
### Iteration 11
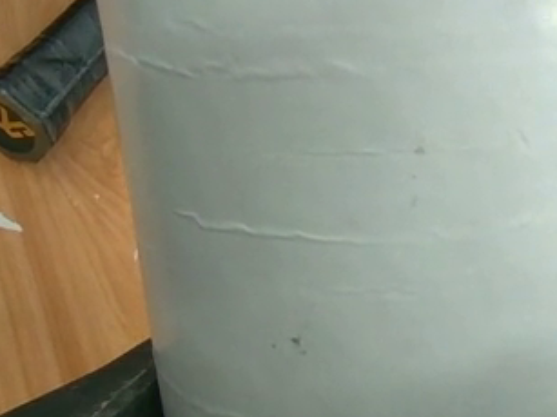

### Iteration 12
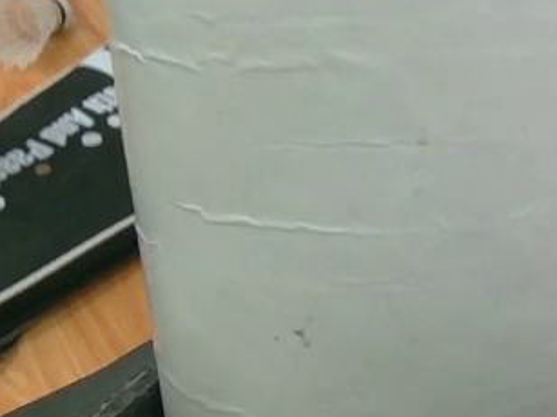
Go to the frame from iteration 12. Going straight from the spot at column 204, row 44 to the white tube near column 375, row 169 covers 2 cm.
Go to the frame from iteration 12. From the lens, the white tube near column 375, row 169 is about 7 cm away.
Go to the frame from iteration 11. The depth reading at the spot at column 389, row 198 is 7 cm.
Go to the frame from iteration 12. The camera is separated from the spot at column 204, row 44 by 7 cm.
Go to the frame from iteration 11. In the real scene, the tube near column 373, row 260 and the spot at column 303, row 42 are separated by 2 cm, point to point.
